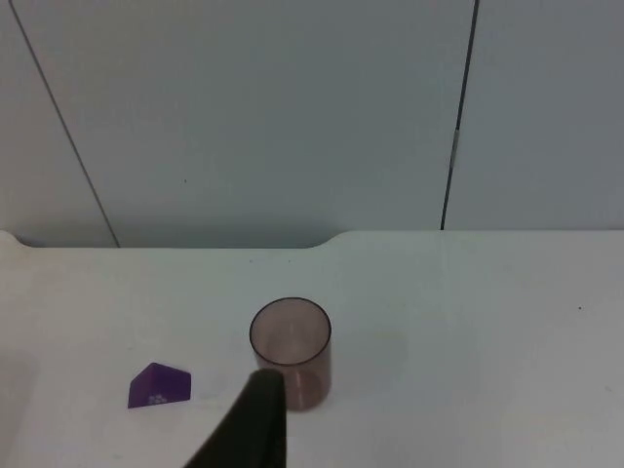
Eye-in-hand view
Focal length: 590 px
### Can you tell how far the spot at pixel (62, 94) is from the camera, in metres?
0.584 m

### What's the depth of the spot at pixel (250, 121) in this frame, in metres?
0.595 m

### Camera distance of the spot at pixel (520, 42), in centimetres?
51.3 cm

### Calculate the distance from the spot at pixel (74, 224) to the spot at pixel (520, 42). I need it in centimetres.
53.6 cm

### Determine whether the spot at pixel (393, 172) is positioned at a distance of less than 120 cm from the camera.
yep

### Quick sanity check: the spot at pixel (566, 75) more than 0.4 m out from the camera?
yep

